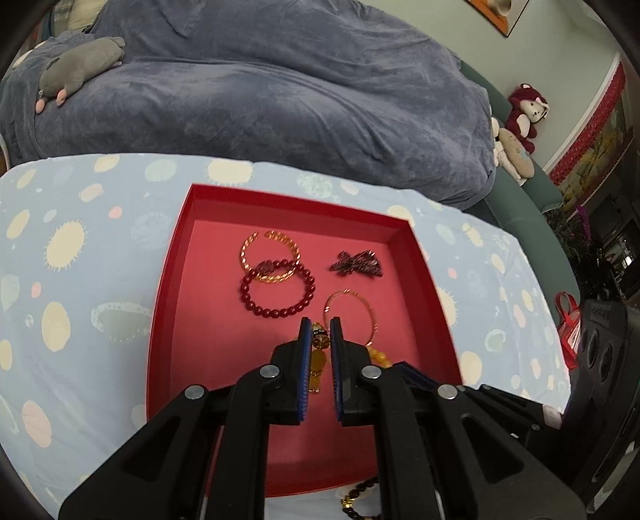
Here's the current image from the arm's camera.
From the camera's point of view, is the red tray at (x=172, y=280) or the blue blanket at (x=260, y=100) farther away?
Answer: blue blanket
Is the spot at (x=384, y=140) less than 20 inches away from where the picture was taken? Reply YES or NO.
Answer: NO
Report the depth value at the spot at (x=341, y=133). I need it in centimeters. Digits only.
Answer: 69.5
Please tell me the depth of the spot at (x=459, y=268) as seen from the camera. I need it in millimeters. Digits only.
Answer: 343
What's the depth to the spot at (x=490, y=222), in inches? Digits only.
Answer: 37.7
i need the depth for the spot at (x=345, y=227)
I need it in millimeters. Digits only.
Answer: 274
